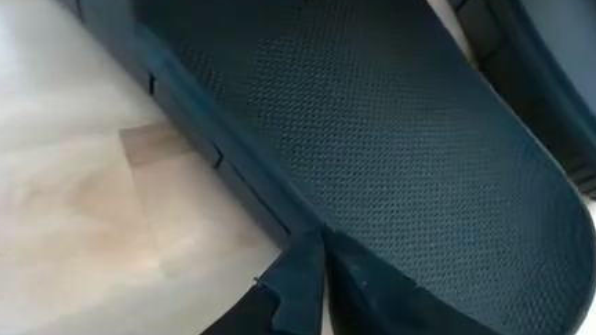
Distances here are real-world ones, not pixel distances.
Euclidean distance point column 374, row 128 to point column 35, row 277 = 4.0 in
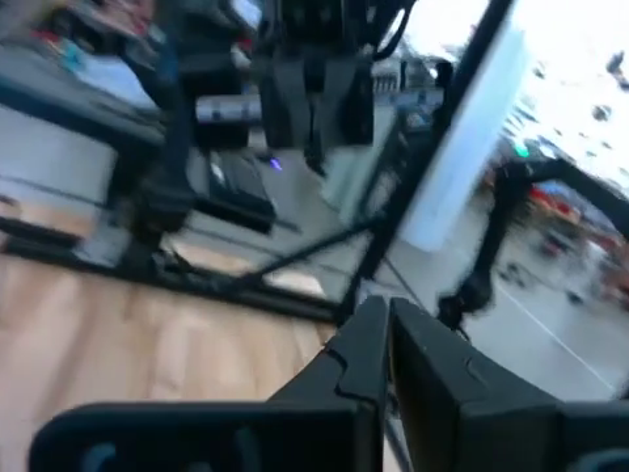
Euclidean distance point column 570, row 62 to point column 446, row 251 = 69.7 in
